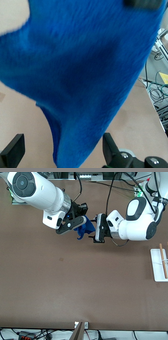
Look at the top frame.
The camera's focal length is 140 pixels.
- teleop check: sideways distance from claw to the towel at pixel (79, 74)?
- 0.6 inches to the right.
- In the robot's wrist image, does the tool tip move up or down to aim at the towel at pixel (79, 74)?
- Up.
